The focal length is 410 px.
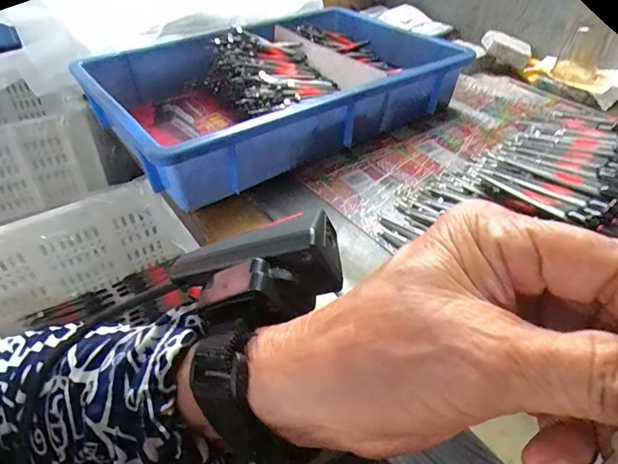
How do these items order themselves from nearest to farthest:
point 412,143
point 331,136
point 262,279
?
point 262,279
point 331,136
point 412,143

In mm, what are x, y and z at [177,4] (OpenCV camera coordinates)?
(-153, -265, 471)

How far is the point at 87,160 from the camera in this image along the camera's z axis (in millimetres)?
816

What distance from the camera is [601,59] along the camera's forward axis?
1.899 feet

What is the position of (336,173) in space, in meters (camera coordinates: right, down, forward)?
(0.030, -0.065, 0.449)

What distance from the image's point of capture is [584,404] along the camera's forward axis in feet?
0.322

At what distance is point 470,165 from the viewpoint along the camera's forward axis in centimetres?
44.9

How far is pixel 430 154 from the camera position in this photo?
48.2 cm

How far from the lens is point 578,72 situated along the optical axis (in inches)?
23.14

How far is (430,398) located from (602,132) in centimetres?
48.2

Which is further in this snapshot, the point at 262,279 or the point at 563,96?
the point at 563,96

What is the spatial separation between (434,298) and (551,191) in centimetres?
30.1

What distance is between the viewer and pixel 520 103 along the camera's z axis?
573mm

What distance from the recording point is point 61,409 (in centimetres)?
18.8

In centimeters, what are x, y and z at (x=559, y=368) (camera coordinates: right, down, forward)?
(6.1, 3.3, 9.9)

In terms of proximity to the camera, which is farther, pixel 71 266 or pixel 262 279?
pixel 71 266

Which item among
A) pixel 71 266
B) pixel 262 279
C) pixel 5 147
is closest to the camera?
pixel 262 279

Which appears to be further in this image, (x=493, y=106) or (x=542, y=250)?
(x=493, y=106)

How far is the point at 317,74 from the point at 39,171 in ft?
2.079

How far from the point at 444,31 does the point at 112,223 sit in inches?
25.99

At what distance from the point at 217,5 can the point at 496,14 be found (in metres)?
0.465

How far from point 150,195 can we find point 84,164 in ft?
0.937

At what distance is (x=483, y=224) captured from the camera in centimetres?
12.3
